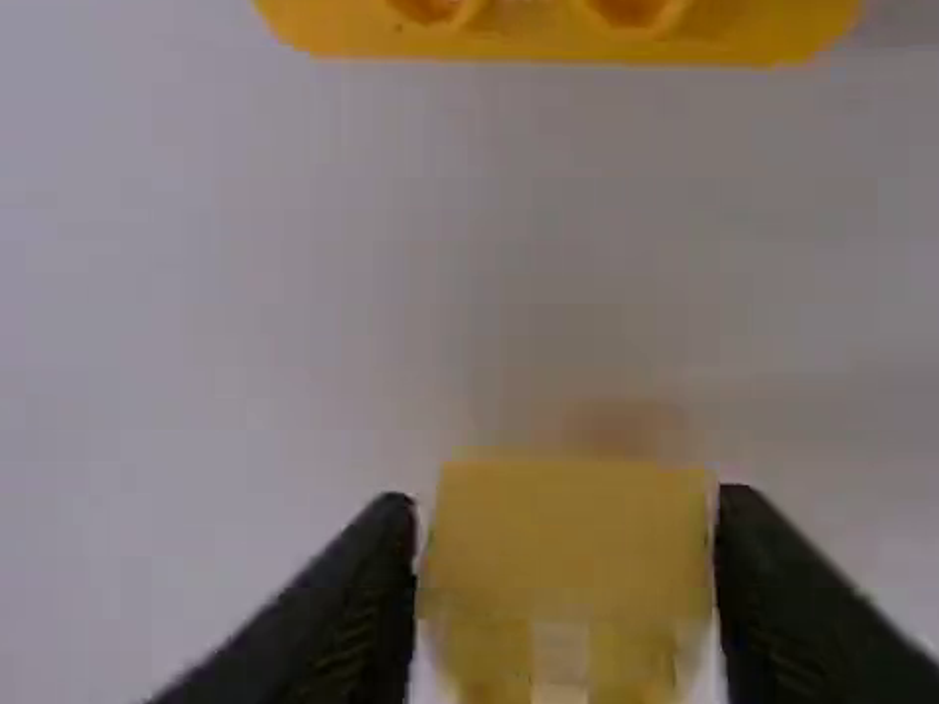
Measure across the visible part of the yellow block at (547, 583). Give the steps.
True span ≈ 3.2 cm
Opposite edges: (421, 583), (713, 583)
Apparent span = 713 - 421 = 292 px
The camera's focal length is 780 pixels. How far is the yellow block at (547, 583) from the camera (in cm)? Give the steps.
Distance from the camera = focal length · true span / apparent span = 780 · 3.2 / 292 = 8.5 cm
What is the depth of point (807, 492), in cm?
11.2
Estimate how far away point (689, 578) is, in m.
0.084
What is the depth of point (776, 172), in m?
0.087
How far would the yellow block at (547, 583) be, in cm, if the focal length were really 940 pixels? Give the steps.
Distance from the camera = focal length · true span / apparent span = 940 · 3.2 / 292 = 10.3 cm
